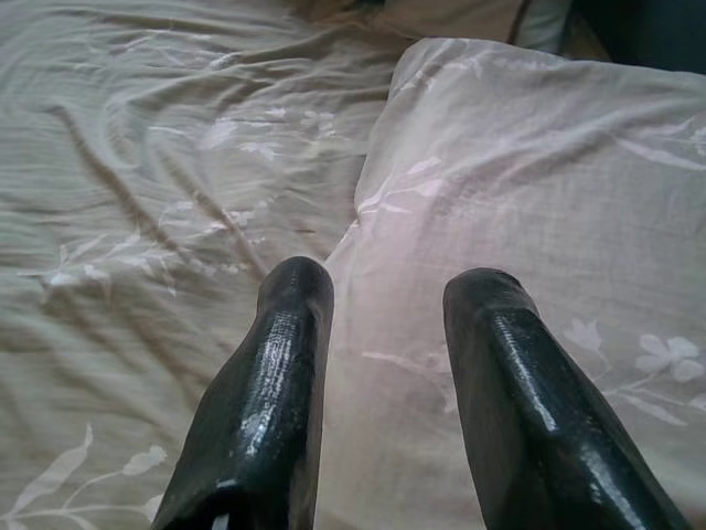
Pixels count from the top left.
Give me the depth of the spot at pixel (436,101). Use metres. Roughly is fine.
0.46
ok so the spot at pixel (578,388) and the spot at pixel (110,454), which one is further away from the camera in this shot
spot at pixel (110,454)
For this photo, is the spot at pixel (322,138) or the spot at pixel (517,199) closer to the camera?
spot at pixel (517,199)
